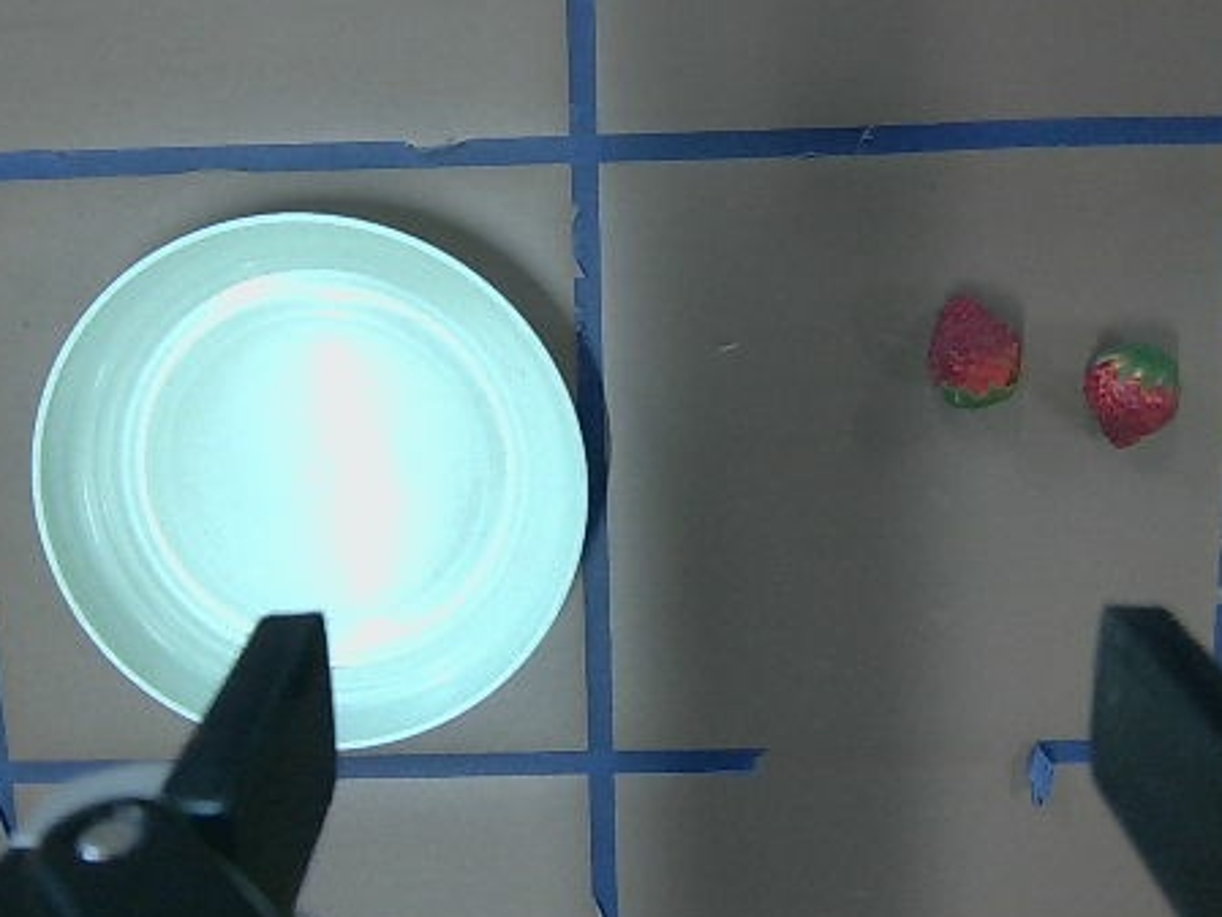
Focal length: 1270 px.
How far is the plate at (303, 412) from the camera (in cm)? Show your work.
Real size ≈ 19.8 cm
Edge pixels: (36, 423), (584, 527)
Size in pixels = sqrt((584 - 36)^2 + (527 - 423)^2) = 558 px
Distance = focal length * real size / size in pixels = 1270 * 19.8 / 558 = 45.1 cm
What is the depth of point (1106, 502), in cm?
47.0
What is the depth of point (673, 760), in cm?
49.3
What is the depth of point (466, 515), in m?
0.467
